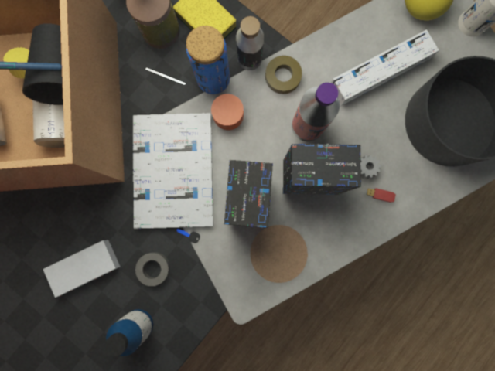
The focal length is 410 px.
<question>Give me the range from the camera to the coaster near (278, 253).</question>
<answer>28.5 in.</answer>
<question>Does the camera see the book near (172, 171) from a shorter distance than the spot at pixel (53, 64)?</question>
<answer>Nope.</answer>
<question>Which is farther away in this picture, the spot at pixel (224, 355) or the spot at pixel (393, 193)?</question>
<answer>The spot at pixel (224, 355).</answer>
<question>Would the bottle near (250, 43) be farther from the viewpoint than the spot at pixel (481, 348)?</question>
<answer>Nope.</answer>
